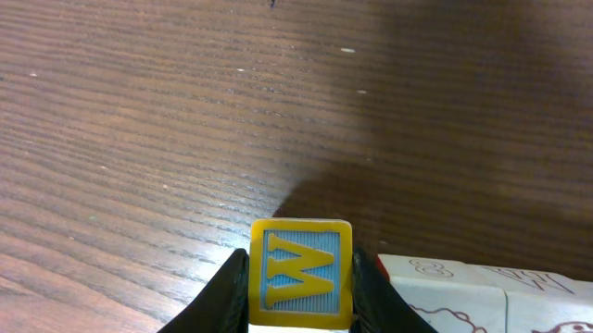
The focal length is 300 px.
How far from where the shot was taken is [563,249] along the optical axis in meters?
0.10

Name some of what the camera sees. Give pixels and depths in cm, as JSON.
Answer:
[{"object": "held block", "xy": [301, 277], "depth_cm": 8.5}]

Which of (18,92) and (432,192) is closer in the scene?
(432,192)

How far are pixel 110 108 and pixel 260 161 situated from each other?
0.241 ft

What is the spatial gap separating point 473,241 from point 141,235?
0.13 metres

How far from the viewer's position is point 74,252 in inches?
5.17

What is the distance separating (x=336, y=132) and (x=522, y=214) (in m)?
0.07

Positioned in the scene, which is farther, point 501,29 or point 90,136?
point 90,136

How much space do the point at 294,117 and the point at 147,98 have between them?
0.215ft

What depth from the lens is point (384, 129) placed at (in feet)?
0.38

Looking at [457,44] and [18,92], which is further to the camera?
[18,92]

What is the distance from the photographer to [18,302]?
0.13 meters

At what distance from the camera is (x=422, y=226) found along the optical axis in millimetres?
112

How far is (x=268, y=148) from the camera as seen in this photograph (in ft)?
0.40

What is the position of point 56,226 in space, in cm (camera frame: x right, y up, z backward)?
(-10.7, -2.7, -13.4)

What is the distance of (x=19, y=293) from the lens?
0.13 meters

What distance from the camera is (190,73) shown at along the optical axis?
5.07 inches

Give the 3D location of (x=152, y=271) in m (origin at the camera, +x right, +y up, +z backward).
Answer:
(-0.059, -0.045, -0.126)
